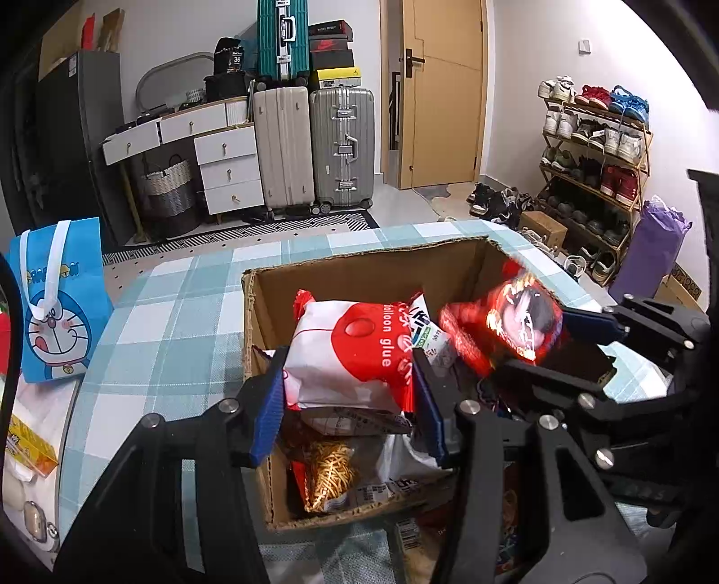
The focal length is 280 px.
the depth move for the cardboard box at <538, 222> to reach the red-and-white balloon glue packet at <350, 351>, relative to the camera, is closer
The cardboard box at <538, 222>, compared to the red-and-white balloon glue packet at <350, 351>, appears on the right side in the image.
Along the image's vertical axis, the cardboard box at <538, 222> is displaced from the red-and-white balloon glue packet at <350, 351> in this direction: up.
